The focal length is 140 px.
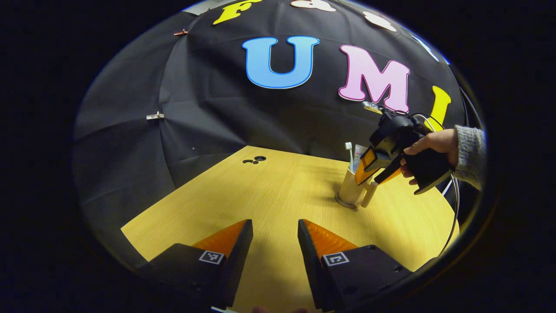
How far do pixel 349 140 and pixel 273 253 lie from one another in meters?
0.588

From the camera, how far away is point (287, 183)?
1.487 ft

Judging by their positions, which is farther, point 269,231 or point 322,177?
point 322,177

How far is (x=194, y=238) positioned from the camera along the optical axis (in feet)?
0.653

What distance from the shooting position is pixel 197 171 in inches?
26.05

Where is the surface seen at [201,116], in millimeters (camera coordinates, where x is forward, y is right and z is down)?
(598, -389, -244)

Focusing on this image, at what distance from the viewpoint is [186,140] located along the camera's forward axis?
610 millimetres

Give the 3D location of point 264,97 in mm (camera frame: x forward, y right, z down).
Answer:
(542, -57, -300)

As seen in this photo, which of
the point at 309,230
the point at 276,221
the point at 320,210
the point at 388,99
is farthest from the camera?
the point at 388,99

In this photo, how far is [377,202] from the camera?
0.351 metres

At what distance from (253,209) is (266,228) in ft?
0.232

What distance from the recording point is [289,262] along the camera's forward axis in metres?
0.180

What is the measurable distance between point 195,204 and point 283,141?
0.517m

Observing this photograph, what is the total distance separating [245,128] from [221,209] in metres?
0.480

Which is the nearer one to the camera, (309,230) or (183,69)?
(309,230)

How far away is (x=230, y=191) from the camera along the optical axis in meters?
0.374

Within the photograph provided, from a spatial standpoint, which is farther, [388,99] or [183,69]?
[183,69]

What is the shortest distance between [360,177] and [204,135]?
703 millimetres

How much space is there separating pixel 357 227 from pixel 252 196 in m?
0.296

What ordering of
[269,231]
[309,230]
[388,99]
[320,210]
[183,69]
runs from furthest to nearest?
[183,69] → [388,99] → [320,210] → [269,231] → [309,230]

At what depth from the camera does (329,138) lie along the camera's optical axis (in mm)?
606

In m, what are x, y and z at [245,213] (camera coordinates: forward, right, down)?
(0.300, -0.078, 0.147)

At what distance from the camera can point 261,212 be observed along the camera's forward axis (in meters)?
0.311
